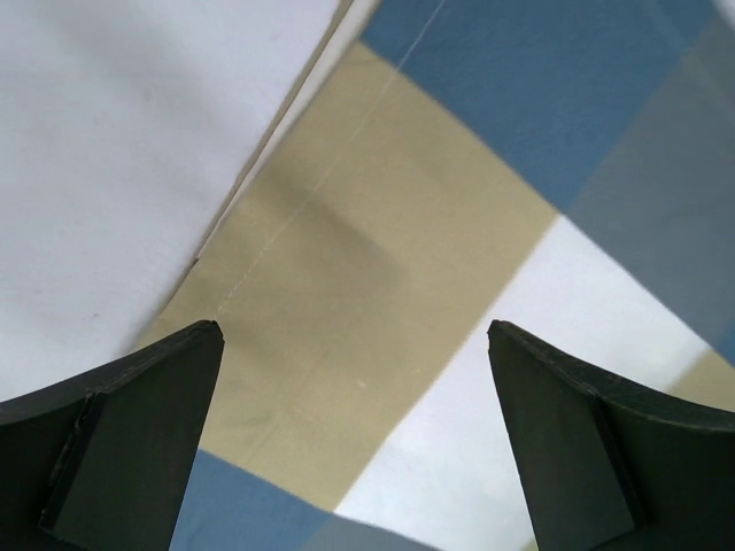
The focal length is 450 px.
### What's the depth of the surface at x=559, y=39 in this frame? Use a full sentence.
The surface at x=559, y=39 has a depth from the camera of 0.181 m.

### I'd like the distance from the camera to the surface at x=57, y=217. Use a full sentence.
The distance between the lens and the surface at x=57, y=217 is 0.170 m.

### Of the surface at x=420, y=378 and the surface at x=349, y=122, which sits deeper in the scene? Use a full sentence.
In terms of distance to the camera, between the surface at x=420, y=378 and the surface at x=349, y=122 the larger belongs to the surface at x=420, y=378.

